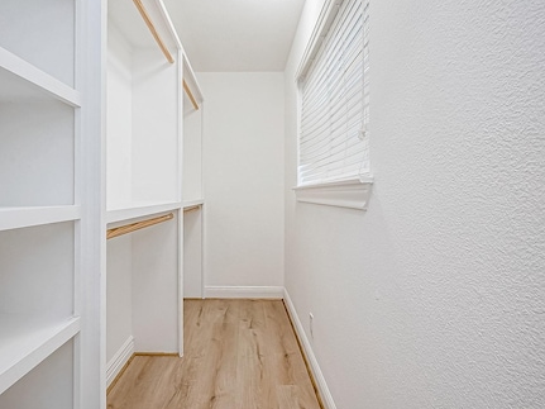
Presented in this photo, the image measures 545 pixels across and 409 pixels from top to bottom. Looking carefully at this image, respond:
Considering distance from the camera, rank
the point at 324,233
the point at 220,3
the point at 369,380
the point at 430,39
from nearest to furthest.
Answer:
the point at 430,39, the point at 369,380, the point at 324,233, the point at 220,3

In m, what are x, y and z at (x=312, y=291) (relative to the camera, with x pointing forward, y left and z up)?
(1.95, -0.22, -0.49)

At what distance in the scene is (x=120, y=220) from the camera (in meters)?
1.09

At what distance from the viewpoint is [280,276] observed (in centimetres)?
340

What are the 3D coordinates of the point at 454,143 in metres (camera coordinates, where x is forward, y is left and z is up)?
(0.64, -0.33, 0.11)

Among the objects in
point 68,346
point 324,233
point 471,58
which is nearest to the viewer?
point 471,58

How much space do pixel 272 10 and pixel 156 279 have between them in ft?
6.48

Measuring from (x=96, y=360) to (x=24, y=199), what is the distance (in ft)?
1.57

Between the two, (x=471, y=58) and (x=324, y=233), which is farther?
(x=324, y=233)

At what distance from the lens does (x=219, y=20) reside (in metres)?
2.37

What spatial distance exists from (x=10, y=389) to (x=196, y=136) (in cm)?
269

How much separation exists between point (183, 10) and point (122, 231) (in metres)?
1.84

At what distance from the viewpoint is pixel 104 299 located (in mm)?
926

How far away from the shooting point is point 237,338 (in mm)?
2388

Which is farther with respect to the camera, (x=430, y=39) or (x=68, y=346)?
(x=68, y=346)

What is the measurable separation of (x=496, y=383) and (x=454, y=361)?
0.35ft

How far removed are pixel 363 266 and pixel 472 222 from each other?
55cm

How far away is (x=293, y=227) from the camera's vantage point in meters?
2.71

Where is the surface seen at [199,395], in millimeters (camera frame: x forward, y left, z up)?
(1686, 376, -949)

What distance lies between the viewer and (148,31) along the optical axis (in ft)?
5.20

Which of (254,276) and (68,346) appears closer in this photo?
(68,346)

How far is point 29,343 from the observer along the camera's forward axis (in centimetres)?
67

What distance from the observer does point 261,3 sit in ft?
7.16
